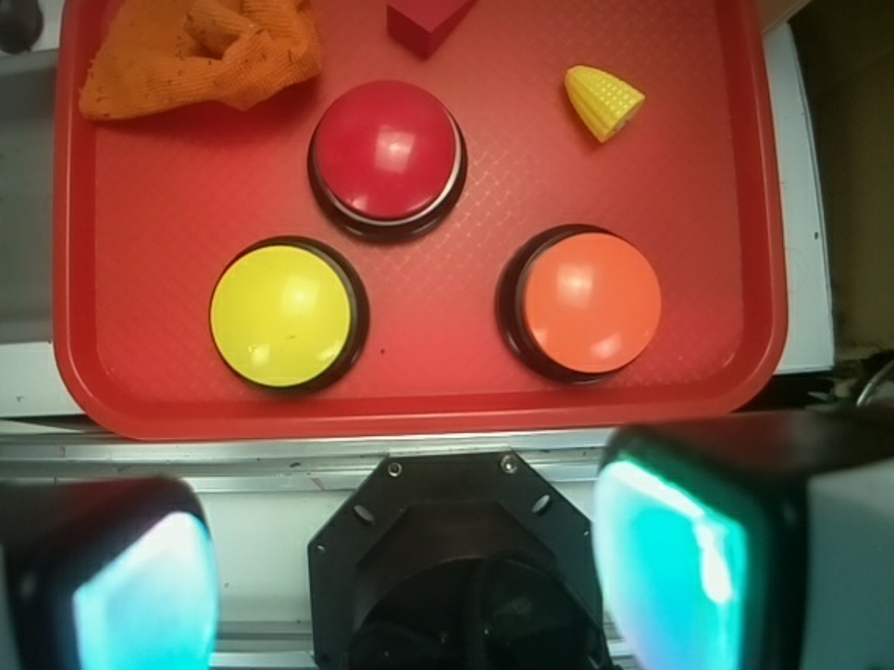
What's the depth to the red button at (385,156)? 249 millimetres
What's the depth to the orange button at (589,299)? 251 millimetres
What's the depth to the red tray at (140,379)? 278 millimetres
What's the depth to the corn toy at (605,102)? 263 millimetres
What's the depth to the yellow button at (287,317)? 246 millimetres
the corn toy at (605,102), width 26 millimetres
